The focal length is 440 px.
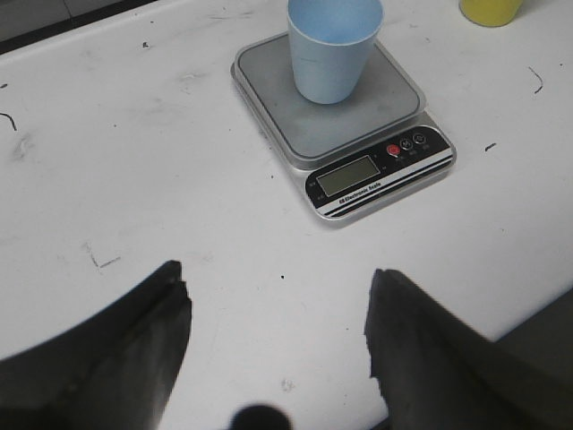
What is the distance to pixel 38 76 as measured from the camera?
18.02 inches

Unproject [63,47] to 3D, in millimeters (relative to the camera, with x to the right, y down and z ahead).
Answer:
(-242, -160, 478)

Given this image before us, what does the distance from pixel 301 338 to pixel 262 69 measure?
0.804ft

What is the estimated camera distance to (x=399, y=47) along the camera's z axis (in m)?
0.489

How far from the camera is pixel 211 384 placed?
0.323m

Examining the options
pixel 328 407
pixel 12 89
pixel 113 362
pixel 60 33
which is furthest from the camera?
pixel 60 33

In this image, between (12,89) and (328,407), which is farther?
(12,89)

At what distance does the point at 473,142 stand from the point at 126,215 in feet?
1.090

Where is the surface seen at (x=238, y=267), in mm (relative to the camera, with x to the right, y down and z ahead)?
(-41, 60, 366)

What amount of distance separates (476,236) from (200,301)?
24.1 centimetres

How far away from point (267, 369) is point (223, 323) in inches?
1.89

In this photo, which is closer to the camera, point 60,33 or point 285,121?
point 285,121

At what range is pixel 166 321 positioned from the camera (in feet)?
0.330

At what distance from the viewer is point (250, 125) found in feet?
1.426

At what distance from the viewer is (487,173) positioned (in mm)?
414

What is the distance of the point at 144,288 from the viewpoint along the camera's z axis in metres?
0.100

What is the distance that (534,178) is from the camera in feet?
1.353

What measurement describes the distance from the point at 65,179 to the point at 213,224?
0.471ft

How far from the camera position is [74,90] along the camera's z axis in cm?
45.1

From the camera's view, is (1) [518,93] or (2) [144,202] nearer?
(2) [144,202]

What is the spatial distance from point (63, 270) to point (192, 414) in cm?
15.6

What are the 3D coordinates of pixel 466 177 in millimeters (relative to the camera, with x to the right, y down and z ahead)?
(166, -16, 411)

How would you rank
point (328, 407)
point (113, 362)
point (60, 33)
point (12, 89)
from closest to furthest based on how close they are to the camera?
point (113, 362), point (328, 407), point (12, 89), point (60, 33)
